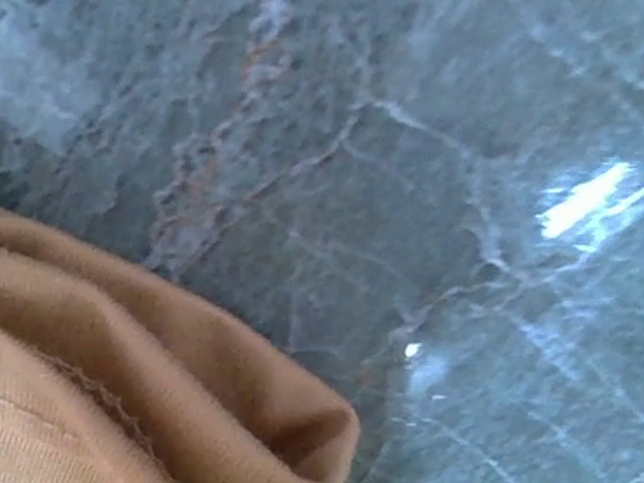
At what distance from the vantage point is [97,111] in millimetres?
69

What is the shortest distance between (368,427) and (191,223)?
0.035 metres

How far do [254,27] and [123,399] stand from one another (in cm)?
4.3

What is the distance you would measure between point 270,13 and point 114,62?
16 mm

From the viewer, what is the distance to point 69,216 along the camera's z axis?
0.073m

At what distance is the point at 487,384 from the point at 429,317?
0.041 feet

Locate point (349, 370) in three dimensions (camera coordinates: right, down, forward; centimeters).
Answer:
(0.3, 1.6, 8.4)

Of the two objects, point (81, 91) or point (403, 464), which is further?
point (403, 464)

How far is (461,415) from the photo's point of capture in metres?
0.088

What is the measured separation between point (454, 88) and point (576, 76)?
1.2 cm

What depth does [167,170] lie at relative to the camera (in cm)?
7.2

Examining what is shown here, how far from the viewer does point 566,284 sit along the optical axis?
3.18 inches

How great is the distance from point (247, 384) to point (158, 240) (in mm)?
20

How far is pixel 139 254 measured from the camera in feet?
0.248

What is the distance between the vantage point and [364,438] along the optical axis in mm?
88

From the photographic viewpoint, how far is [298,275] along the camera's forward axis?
7.8 cm

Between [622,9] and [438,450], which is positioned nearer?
[622,9]

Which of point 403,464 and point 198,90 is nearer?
point 198,90

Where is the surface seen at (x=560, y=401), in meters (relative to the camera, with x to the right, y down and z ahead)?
(0.030, 0.020, 0.088)

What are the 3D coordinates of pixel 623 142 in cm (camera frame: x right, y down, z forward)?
(3.1, -1.0, 7.5)

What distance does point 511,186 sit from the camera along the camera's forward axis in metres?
0.076
